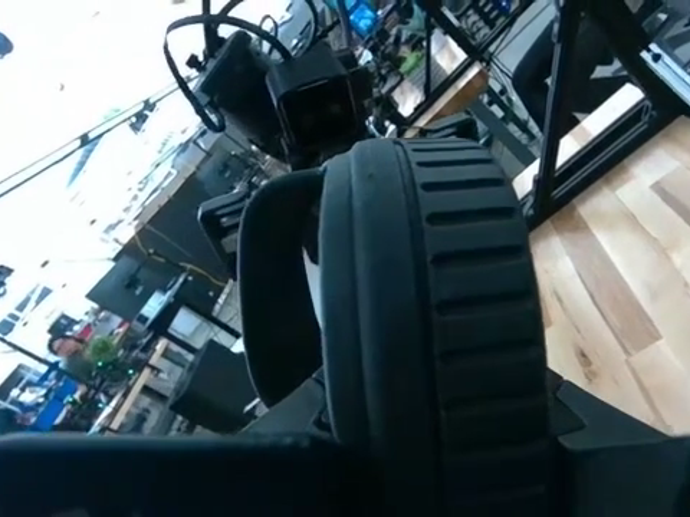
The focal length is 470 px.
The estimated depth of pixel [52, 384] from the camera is 12ft.
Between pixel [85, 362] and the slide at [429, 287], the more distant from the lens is pixel [85, 362].
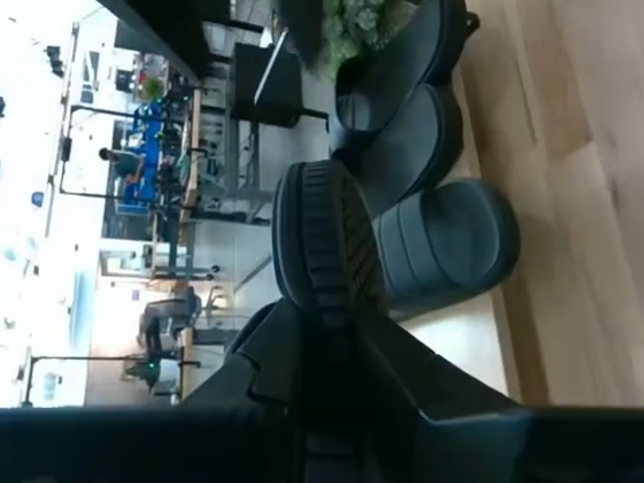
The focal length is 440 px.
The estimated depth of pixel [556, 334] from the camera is 1ft.
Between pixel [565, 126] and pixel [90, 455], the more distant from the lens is pixel [565, 126].
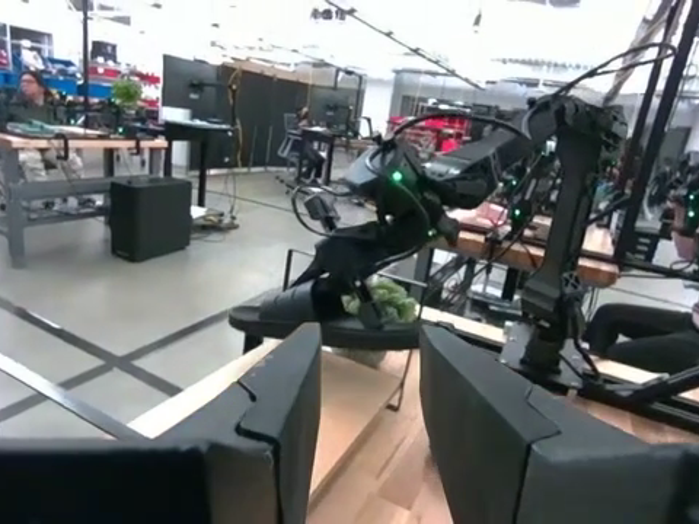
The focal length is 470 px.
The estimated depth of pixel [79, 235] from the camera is 13ft.
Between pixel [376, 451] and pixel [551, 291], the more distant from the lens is pixel [551, 291].
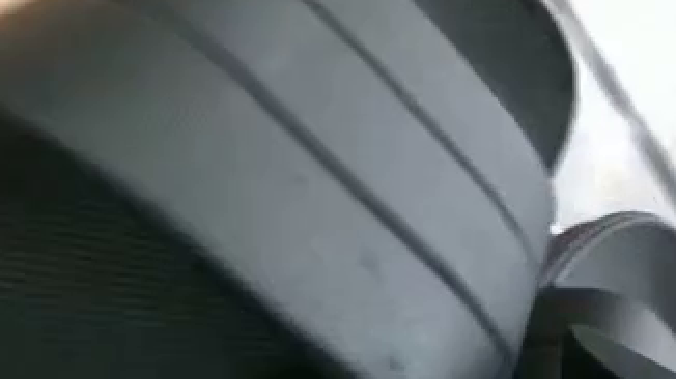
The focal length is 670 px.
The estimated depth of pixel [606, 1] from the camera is 6ft.
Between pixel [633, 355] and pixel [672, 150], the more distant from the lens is pixel [672, 150].
